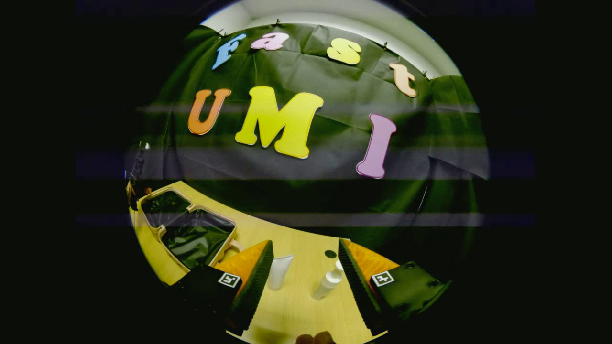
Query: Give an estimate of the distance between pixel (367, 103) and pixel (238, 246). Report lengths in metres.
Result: 0.854 metres
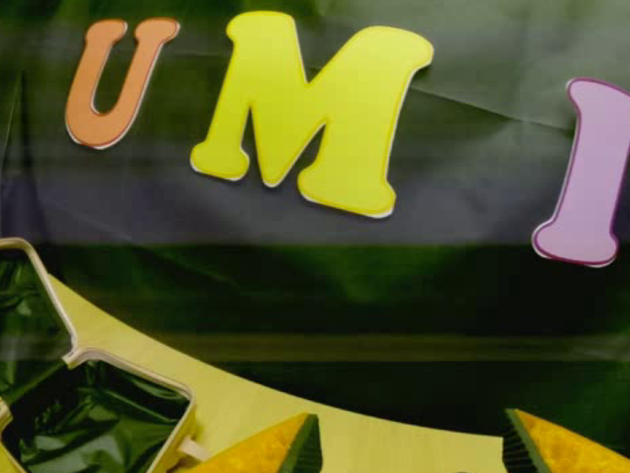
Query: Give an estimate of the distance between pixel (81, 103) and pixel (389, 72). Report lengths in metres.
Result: 0.764 metres
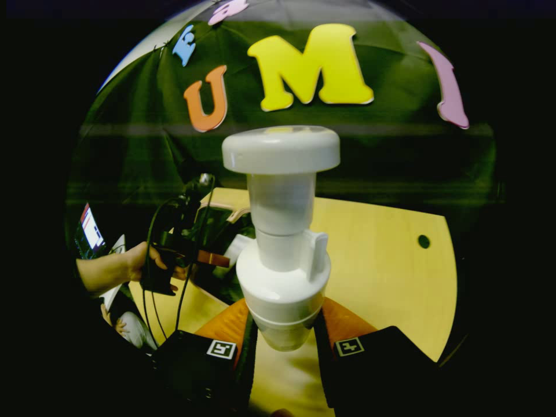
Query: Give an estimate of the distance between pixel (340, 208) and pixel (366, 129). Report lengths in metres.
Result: 0.315 metres
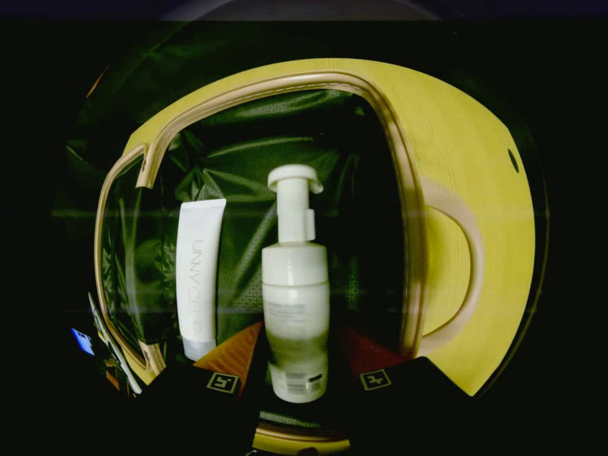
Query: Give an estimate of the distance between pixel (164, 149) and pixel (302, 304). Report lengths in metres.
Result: 0.222 metres
